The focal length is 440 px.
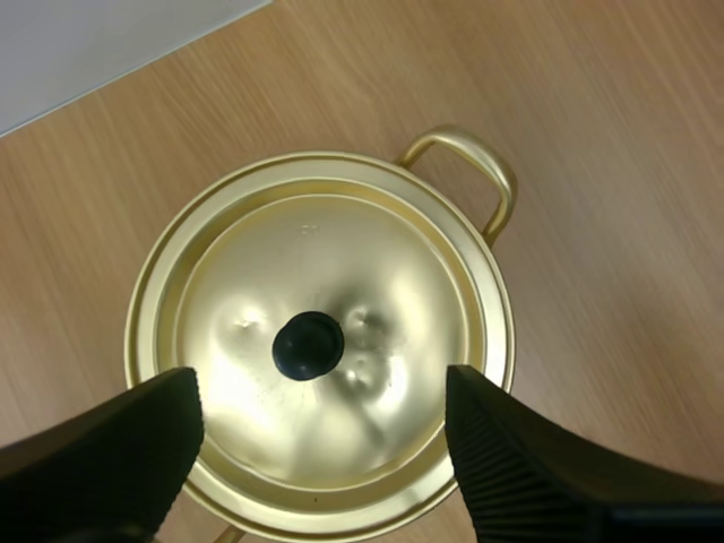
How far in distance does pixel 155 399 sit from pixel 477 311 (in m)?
0.137

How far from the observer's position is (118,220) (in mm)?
266

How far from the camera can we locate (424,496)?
0.182 metres

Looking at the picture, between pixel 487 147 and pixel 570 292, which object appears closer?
pixel 487 147

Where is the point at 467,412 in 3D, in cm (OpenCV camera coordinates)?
(2.2, 3.2, 9.9)

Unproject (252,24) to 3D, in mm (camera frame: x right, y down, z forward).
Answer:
(-73, -153, 270)

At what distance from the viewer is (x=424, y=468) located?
18.4 cm

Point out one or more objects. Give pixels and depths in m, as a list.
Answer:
- lid [339,283]: 0.195 m
- pot [499,328]: 0.191 m

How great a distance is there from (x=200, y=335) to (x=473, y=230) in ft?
0.426

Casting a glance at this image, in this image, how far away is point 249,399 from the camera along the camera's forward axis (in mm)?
191

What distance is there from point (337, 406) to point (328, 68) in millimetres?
200

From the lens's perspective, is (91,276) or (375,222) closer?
(375,222)

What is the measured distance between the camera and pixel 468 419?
0.098 m

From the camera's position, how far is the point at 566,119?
0.266 meters

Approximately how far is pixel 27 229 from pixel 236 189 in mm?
166

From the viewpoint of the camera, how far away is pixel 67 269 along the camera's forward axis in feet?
0.875

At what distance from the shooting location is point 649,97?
26.6cm
